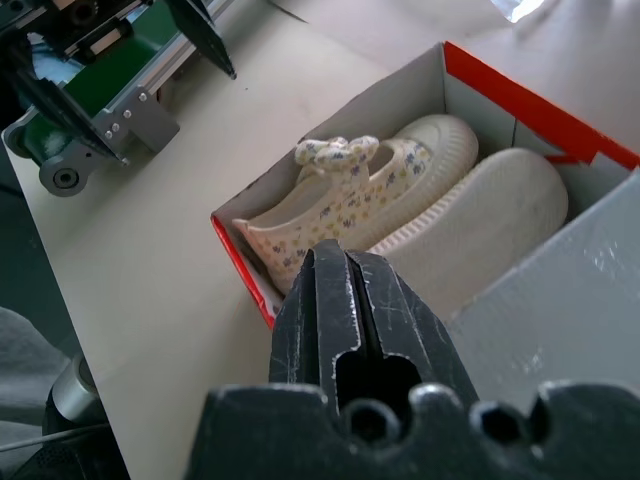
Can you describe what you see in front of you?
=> A black gripper is in front of an open box with red edges holding a pair of cream shoes, on a pale table with a small green conveyor-like machine at the upper left.
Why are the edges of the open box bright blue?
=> They're red, not blue.
Give me the range from the camera to the point at (295, 77). I need it in inches. Say it as you would aloud.
=> Sixteen inches
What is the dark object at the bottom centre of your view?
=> My gripper's jaws
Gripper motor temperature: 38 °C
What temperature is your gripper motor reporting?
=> My gripper motor is reporting 38 °C.
